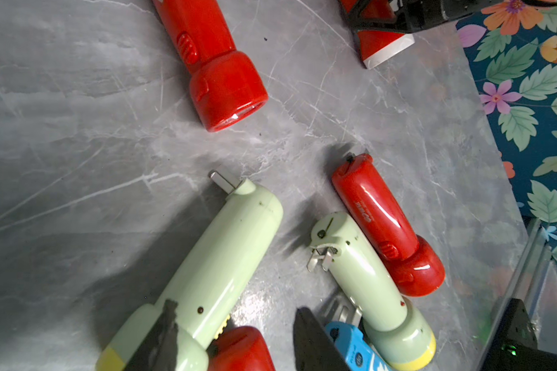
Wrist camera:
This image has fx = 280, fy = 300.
Across and up/down, how far is the red flashlight at (225,88) from where the TCP is pointing? In centimeters, please. Answer: 0.9 cm left, 5.2 cm up
Looking down the gripper's axis, how far ahead of the tips is the red flashlight at (225,88)? In centimeters, please. Answer: 10.0 cm
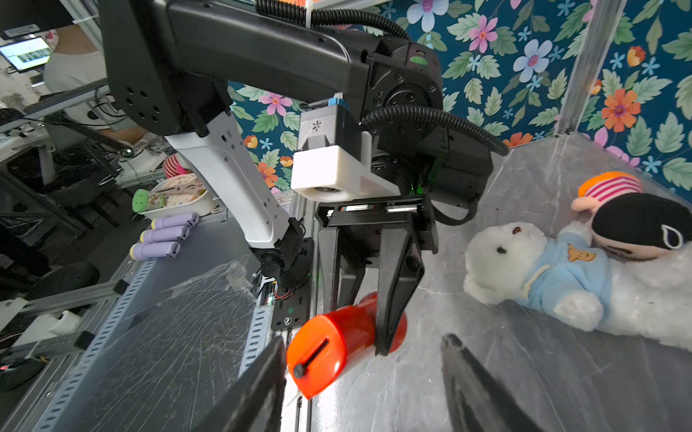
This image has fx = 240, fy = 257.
Looking down the gripper's axis, how far ahead of the tips is the plush toy at (558,276)? In centimeters, please. Answer: 18.4 cm
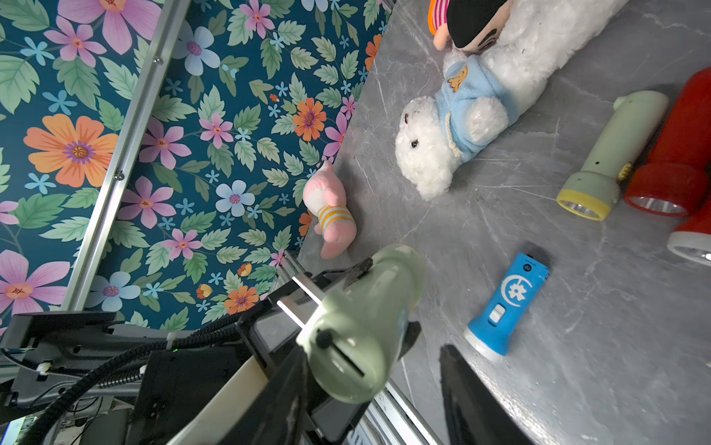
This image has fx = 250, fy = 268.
Looking down the gripper's axis, how far ahead of the tips is the blue flashlight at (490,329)? In centimeters, please. Answer: 13.6 cm
